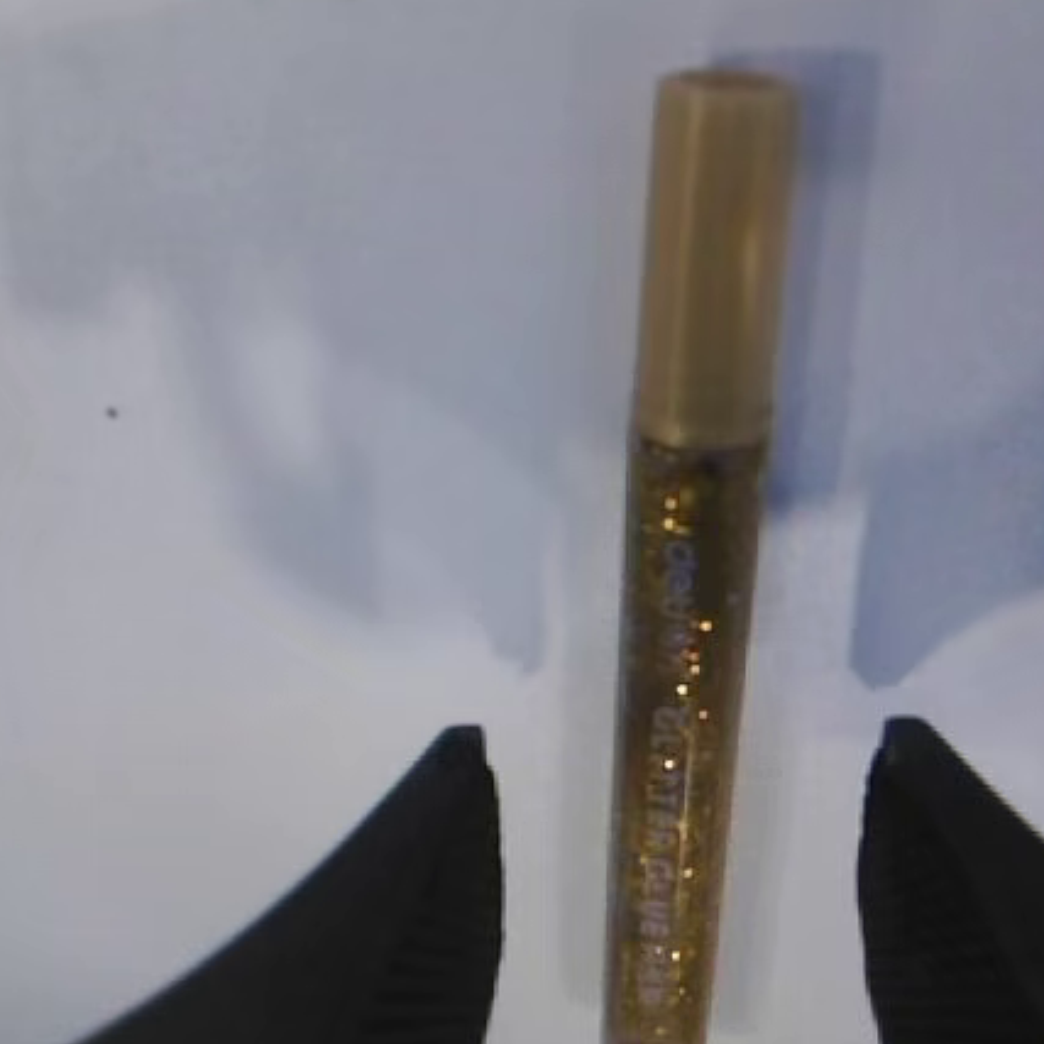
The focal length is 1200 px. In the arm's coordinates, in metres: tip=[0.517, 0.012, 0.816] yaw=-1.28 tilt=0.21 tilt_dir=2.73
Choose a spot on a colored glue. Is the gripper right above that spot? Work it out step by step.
Colored glue: at (685, 578)
Going straight down, the gripper lands at: (683, 705)
Error right in the picture ≈ 0.000 m
Error up in the picture ≈ 0.016 m
Picture right, in the arm's axes = (cos(yaw), sin(yaw)) = (cos(-1.28), sin(-1.28)) = (0.287, -0.958)
Picture up, in the arm's axes = (-sin(yaw), cos(yaw)) = (0.958, 0.287)
Move = error right · picture right + error up · picture up = 0.000 · (0.287, -0.958) + 0.016 · (0.958, 0.287) = (0.015, 0.005) m
New position = tip + move = (0.517, 0.012) + (0.015, 0.005) = (0.532, 0.017) m
Length of the move = √(0.015² + 0.005²) = 0.016 m
Lined up (within 0.02 m)? 0.016 < 0.02, so yes
